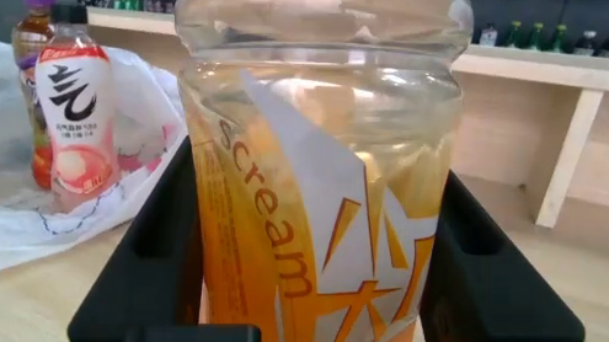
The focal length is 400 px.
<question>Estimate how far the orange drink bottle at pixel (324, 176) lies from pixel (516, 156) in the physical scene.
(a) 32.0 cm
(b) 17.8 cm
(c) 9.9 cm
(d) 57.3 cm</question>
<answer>d</answer>
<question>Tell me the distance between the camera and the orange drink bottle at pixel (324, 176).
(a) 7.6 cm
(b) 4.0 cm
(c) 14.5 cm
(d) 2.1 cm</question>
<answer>a</answer>
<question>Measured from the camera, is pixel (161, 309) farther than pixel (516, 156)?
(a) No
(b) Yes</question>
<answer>a</answer>
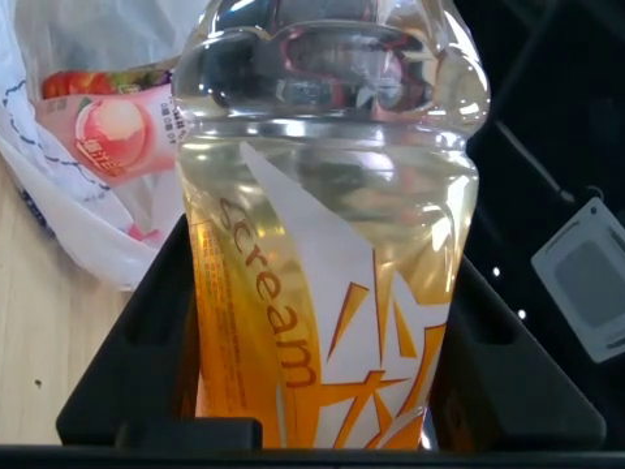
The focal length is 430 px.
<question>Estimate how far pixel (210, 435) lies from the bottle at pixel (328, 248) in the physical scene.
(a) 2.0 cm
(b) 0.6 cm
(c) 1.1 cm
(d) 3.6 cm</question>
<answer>d</answer>
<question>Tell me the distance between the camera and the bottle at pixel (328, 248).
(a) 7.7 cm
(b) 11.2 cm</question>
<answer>a</answer>
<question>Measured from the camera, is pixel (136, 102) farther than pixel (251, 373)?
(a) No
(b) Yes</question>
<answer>b</answer>
